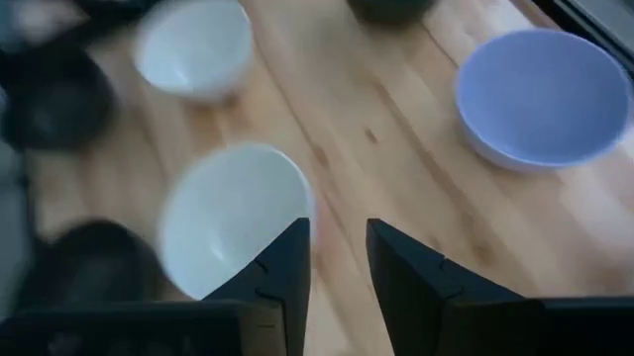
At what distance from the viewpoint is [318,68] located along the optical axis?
1.464ft

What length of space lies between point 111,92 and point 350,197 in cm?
35.4

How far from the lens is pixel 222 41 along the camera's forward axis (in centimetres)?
45.2

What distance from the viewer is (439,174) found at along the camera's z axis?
14.41 inches

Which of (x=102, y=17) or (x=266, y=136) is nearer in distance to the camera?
(x=266, y=136)

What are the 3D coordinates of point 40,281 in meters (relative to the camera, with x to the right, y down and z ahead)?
(-0.293, 0.111, 0.338)

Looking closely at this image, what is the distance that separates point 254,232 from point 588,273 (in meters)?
0.338

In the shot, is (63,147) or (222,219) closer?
(222,219)

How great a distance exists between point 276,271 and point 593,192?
0.397 metres

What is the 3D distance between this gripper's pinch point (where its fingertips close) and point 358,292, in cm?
25.2

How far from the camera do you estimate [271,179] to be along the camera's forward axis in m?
0.340

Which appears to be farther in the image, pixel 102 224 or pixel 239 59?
pixel 239 59

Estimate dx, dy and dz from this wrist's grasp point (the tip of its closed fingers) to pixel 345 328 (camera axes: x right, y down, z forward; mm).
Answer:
(19, 136, 218)

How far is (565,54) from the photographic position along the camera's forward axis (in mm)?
324

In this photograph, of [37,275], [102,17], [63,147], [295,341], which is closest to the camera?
[295,341]

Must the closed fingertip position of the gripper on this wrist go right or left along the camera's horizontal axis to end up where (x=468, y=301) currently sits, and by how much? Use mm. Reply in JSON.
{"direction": "right", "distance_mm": 17}

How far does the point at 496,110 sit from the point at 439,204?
0.128 m

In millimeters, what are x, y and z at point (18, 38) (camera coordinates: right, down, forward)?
(-514, -240, 551)

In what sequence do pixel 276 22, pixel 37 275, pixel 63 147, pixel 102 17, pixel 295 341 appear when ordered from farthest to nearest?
1. pixel 102 17
2. pixel 276 22
3. pixel 63 147
4. pixel 37 275
5. pixel 295 341

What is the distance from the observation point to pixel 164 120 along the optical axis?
46.0 cm

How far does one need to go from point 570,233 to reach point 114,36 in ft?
2.284

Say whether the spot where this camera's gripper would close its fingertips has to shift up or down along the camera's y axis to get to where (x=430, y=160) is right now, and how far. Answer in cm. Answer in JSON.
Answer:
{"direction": "up", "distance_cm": 3.7}

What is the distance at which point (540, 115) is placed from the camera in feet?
1.151

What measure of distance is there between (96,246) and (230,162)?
0.594 feet

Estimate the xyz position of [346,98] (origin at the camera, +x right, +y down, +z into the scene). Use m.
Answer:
(0.039, -0.103, 0.422)

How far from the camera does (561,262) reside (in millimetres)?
315

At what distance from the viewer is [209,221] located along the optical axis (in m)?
0.348
